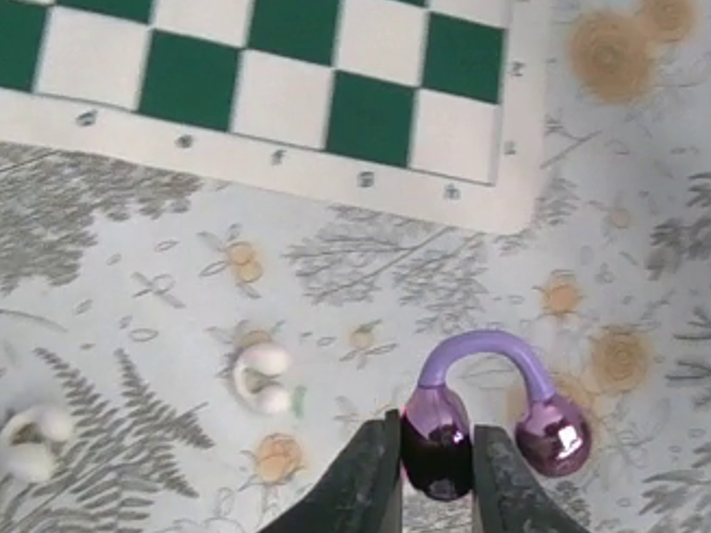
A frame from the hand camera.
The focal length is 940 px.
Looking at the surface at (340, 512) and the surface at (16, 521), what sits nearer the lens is the surface at (340, 512).
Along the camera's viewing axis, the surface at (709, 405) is 0.40 meters out.
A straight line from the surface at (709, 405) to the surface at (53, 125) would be 0.30 meters long.
